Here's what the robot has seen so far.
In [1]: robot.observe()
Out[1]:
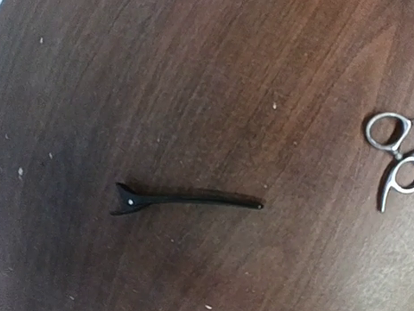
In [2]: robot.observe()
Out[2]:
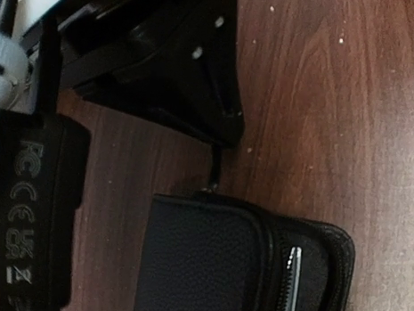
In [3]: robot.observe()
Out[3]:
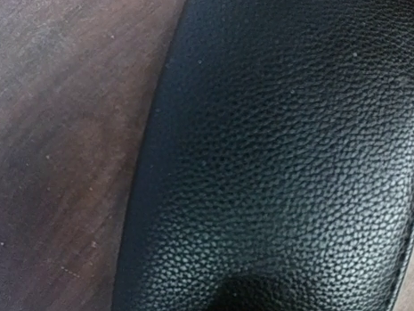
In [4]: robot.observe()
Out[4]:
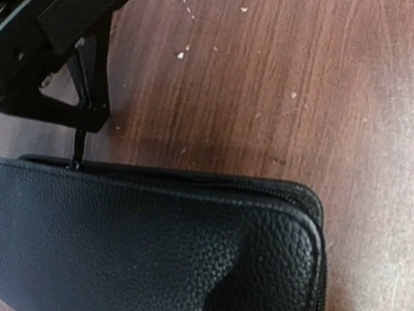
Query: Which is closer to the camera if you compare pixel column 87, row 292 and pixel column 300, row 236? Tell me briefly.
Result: It looks like pixel column 300, row 236 is nearer.
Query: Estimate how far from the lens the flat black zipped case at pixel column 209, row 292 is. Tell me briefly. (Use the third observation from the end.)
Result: Somewhere near 10.7 centimetres.
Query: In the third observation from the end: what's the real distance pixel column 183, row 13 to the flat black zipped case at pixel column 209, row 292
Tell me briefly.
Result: Looks like 9.9 centimetres.
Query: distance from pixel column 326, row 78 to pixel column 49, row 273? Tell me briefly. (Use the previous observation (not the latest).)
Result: Estimated: 15.4 centimetres.
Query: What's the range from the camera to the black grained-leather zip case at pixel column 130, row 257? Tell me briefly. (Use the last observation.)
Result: That's 11.4 centimetres.
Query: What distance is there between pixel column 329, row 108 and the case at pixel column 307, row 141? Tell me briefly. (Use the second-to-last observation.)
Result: Roughly 1.6 centimetres.
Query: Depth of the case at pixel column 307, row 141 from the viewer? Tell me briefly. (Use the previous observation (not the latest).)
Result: It's about 10.6 centimetres away.
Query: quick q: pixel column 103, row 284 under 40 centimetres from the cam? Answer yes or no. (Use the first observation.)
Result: yes
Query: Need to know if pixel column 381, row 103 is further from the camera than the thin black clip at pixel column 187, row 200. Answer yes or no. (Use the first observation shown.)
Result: no
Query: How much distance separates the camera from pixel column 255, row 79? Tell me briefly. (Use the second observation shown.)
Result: Roughly 17.8 centimetres.
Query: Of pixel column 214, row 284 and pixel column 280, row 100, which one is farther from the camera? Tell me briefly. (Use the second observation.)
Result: I'd go with pixel column 280, row 100.
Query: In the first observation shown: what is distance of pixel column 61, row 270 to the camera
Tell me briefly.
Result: 26.9 centimetres.
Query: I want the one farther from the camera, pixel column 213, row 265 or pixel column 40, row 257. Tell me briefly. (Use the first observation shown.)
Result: Pixel column 40, row 257 is more distant.
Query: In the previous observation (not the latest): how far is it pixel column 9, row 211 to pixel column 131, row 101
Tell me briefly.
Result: About 8.8 centimetres.
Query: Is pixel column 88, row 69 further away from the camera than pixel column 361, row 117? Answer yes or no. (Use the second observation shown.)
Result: no
